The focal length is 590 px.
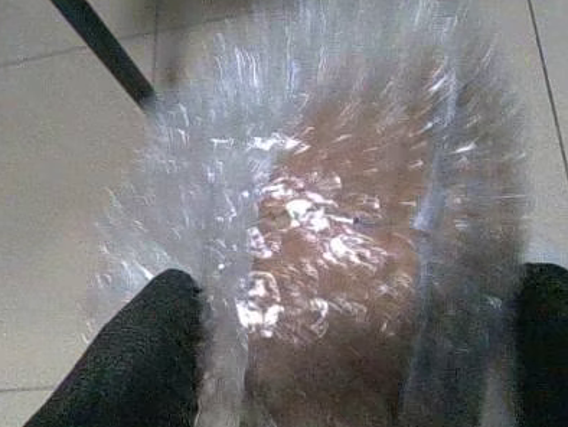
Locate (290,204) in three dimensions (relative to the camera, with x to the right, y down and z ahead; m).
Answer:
(0.001, -0.001, 0.087)

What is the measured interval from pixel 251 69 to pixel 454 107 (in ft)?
0.12

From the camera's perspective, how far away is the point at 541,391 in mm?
75

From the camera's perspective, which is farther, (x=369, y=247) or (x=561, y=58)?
(x=561, y=58)

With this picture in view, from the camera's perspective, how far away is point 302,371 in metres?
0.08

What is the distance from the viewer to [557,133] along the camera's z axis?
2.207ft

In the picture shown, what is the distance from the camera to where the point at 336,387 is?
0.260 ft

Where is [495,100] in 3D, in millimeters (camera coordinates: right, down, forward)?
(32, -17, 89)

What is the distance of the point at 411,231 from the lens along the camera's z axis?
8.1 cm

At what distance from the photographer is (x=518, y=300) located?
0.09 m

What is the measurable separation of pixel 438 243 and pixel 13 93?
36.77 inches

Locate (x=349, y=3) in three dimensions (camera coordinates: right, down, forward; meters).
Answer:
(0.011, -0.034, 0.098)

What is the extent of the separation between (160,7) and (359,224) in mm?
876

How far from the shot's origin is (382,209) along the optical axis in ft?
0.27

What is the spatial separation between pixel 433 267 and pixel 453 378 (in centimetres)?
1.5

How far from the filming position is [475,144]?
0.09m

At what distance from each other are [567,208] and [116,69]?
20.83 inches

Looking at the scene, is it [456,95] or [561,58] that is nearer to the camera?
[456,95]

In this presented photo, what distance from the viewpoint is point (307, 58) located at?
0.319ft

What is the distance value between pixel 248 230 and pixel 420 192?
1.02 inches
